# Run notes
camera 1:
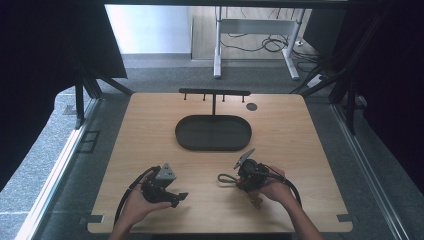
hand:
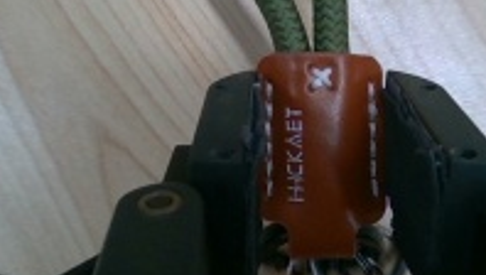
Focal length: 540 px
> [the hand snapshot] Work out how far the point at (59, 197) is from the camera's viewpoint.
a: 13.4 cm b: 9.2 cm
a
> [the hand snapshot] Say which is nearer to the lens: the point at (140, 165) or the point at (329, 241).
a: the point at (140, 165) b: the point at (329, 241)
b
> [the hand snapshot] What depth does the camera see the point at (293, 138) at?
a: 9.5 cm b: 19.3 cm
a
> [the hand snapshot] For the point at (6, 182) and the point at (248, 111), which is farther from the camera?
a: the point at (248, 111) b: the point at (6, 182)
b
